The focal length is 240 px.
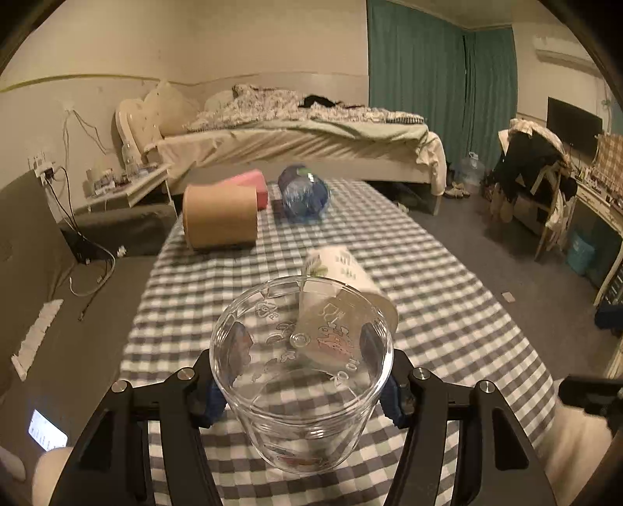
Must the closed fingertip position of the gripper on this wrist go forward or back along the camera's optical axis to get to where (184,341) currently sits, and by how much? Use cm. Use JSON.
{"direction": "forward", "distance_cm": 5.3}

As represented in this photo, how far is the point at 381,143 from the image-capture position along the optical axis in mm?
1247

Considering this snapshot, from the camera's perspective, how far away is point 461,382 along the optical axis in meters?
0.144

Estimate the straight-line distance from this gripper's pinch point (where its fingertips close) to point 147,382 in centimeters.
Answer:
14.0

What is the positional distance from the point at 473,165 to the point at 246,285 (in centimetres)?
281.0

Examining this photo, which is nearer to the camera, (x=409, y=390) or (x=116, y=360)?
(x=409, y=390)

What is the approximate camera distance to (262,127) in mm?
1204

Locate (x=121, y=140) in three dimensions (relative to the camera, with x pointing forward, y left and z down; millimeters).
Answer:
(1015, 1131, -787)

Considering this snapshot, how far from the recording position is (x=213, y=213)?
253mm

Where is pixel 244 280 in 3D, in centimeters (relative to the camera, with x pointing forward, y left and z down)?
(25.0, 6.2, 1.4)

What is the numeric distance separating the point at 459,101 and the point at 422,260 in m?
3.727

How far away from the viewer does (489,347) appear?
16.4cm

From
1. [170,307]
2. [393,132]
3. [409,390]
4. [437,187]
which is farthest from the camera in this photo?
[437,187]

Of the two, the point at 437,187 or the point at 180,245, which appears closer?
the point at 180,245

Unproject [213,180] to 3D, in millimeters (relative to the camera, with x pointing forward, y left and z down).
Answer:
(1275, 523, -505)

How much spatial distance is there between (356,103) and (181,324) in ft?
9.849

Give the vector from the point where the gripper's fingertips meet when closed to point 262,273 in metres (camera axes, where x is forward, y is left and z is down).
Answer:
(0.129, 0.043, -0.028)

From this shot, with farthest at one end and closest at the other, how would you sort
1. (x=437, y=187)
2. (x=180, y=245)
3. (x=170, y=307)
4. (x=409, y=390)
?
(x=437, y=187) > (x=180, y=245) > (x=170, y=307) > (x=409, y=390)

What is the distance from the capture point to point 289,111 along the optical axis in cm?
129.3

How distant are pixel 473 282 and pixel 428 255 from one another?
0.070 metres

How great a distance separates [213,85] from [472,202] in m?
3.045

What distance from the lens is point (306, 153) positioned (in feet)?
4.151

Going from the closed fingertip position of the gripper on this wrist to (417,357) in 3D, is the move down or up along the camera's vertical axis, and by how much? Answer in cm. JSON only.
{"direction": "down", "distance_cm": 3.9}

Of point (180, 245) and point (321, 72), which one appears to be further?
point (321, 72)

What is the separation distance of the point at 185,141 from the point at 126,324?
1.155 m

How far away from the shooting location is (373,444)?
11.8 centimetres

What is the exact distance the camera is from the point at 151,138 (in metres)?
1.197
